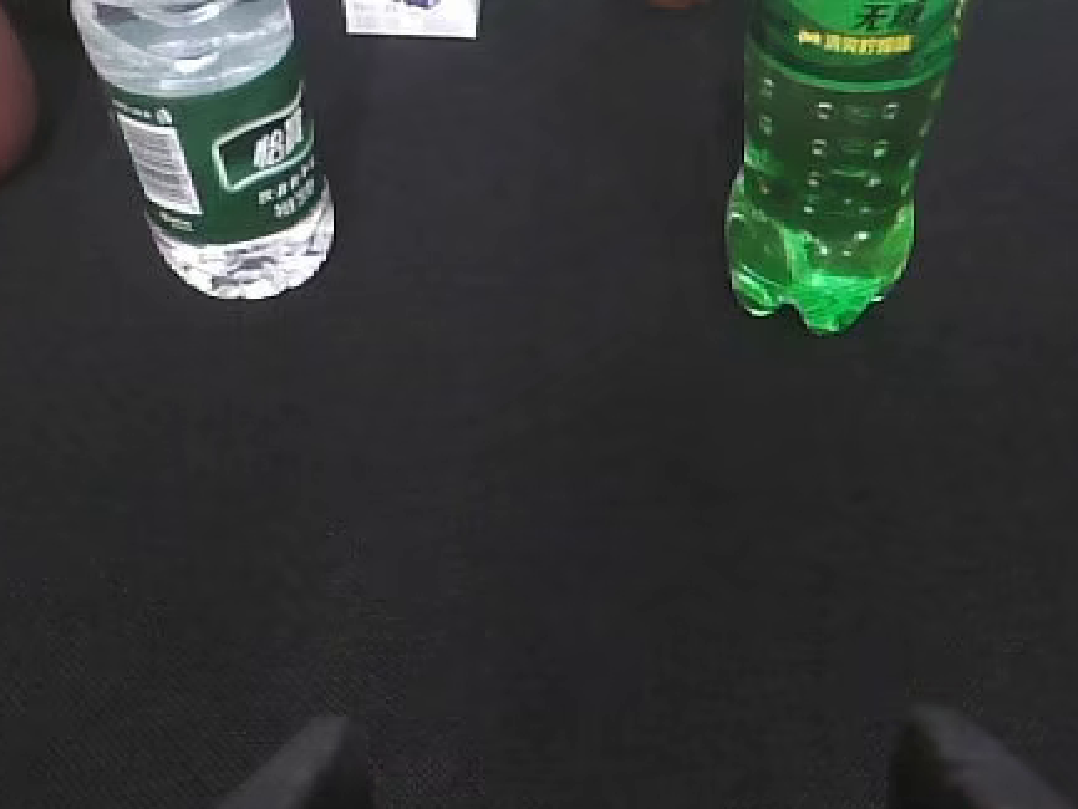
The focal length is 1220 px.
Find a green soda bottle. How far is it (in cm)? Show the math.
Pixel: (835, 150)
Edge pixels: (743, 137), (916, 172)
Apparent span = √((916 − 743)² + (172 − 137)²) = 177 px
Actual span ≈ 5.0 cm
Distance = focal length × actual span / apparent span = 1220 × 5.0 / 177 = 34.5 cm
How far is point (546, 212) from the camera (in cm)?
41.6
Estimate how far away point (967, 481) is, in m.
0.35
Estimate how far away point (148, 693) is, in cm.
29.6
